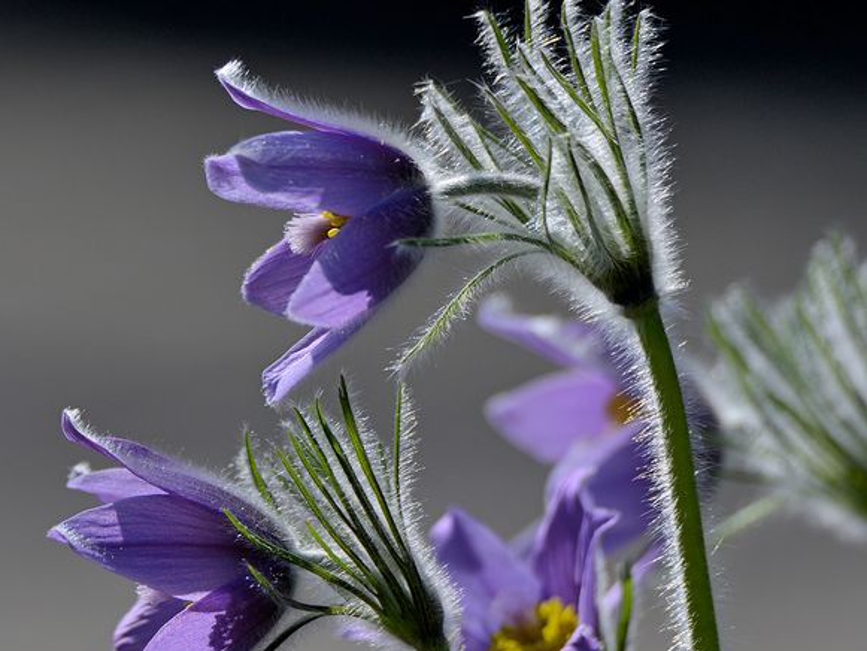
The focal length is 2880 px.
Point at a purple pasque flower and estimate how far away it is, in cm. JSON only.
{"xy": [170, 574], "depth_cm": 46.5}
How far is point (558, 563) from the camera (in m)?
0.522
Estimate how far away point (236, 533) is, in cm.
46.6
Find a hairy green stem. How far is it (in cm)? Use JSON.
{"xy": [693, 590], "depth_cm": 45.5}
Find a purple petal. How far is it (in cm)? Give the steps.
Position in the image: (312, 172)
Endpoints: (205, 170), (420, 173)
Size in the image = √((420 − 205)² + (173 − 170)²) = 215 px
True size ≈ 3.5 cm
Distance from the camera = focal length × true size ÷ size in the image = 2880 × 3.5 ÷ 215 = 46.9 cm
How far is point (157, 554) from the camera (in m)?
0.464
